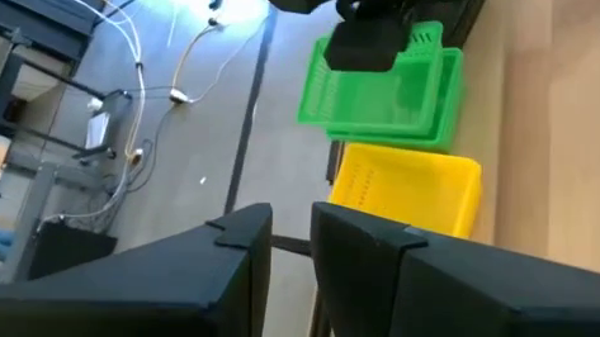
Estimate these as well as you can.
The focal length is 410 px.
To avoid the green basket at (x=381, y=103), the gripper should sidestep left.
To align with the gripper, the yellow basket at (x=415, y=188) must be shifted in the image frame to the left.
Along the image's vertical axis, the green basket at (x=381, y=103) is displaced from the yellow basket at (x=415, y=188) in this direction: up.
